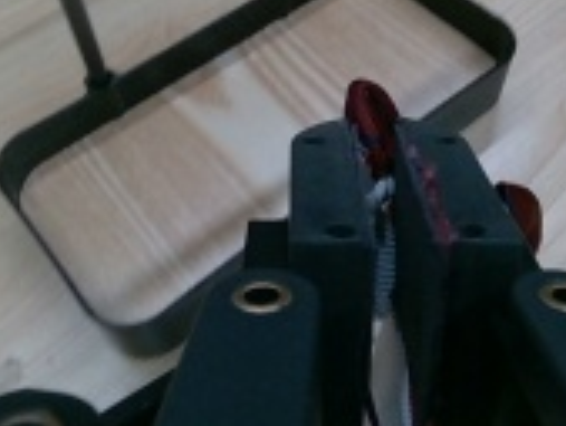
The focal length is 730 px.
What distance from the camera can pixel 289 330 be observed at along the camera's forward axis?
67mm

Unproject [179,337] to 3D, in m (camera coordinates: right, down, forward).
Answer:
(-0.035, 0.042, 0.256)

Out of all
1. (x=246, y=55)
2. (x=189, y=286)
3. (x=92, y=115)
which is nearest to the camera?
(x=189, y=286)

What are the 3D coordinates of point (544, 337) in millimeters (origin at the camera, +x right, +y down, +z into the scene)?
(24, 11, 67)

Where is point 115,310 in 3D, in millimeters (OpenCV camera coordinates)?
(-59, 34, 262)

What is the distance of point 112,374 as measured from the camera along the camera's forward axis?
0.849 feet

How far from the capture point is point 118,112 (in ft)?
0.99

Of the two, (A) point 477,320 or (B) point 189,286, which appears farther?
(B) point 189,286

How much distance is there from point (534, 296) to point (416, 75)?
249 mm

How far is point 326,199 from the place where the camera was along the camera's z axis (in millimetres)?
87

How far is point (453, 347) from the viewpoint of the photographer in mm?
81

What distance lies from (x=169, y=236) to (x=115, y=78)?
69 millimetres

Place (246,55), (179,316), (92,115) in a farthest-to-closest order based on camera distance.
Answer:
1. (246,55)
2. (92,115)
3. (179,316)

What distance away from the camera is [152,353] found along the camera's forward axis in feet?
0.85

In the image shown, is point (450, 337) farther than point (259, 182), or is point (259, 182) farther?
point (259, 182)

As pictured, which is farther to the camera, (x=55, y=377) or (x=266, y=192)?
(x=266, y=192)

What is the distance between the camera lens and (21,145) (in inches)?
10.97

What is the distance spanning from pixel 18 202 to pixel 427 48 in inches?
7.15

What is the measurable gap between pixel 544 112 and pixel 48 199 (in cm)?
20.7

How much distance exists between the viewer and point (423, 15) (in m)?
0.33

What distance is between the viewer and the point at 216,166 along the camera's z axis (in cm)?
29.0

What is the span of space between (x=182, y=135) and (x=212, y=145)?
1.4 cm

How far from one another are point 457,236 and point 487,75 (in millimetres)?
218
